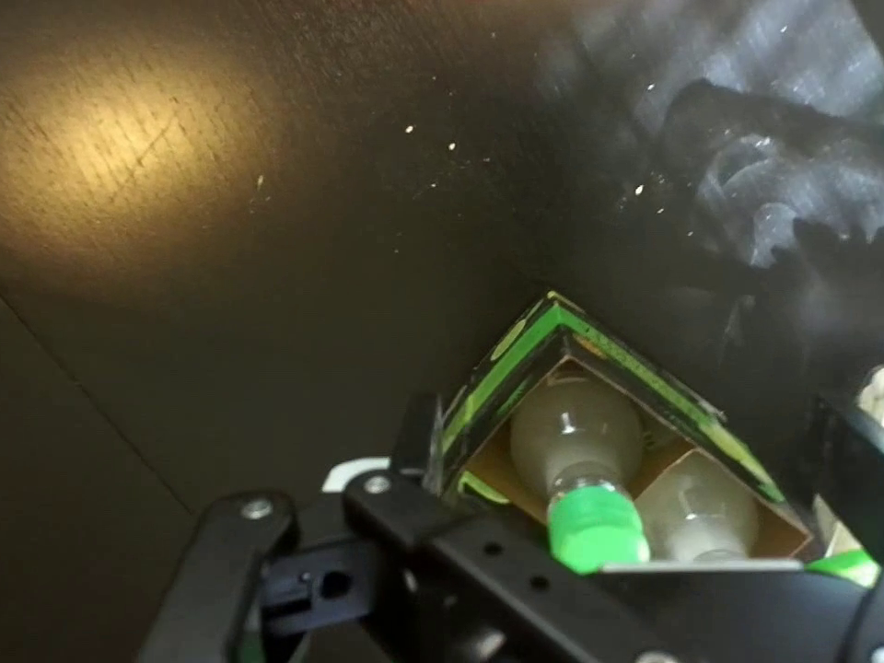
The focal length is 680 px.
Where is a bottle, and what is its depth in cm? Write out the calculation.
Position in the image: (574, 422)
Edges: (519, 475), (637, 468)
Apparent span = sqrt((637 - 519)^2 + (475 - 468)^2) = 118 px
True span: about 4.1 cm
Depth = focal length * true span / apparent span = 680 * 4.1 / 118 = 23.6 cm
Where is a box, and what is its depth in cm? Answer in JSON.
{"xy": [553, 339], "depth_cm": 24.8}
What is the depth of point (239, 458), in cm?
36.4
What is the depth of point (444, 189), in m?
0.317
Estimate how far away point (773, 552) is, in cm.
23.7
